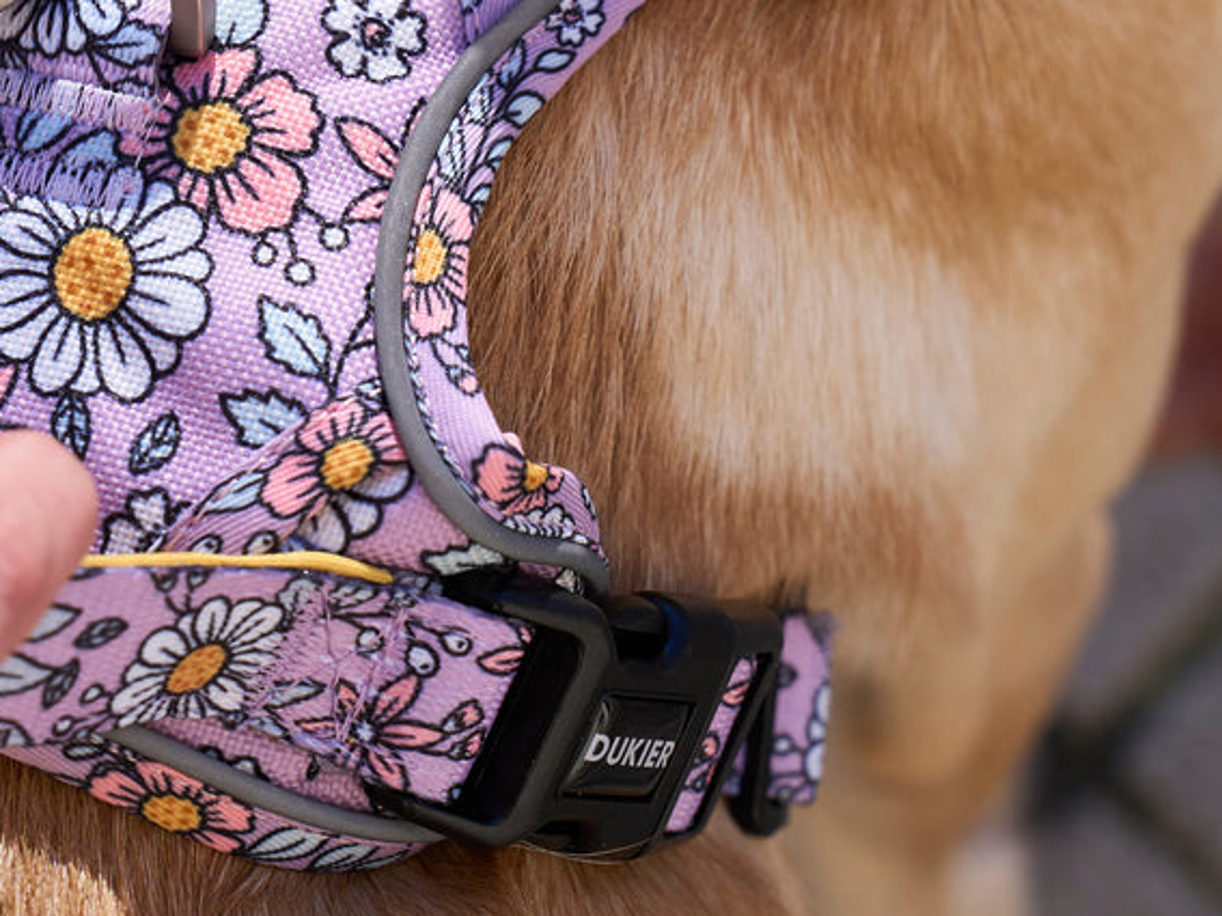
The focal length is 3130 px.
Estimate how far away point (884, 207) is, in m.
0.487
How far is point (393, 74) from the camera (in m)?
0.437
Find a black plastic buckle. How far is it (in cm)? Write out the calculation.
Position in the image: (613, 725)
Edges: (395, 811), (781, 656)
Span in the image = √((781 - 395)² + (811 - 656)²) = 416 px
True span ≈ 6.0 cm
Distance from the camera = focal length · true span / span in the image = 3130 · 6.0 / 416 = 45.1 cm
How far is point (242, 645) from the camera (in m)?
0.442
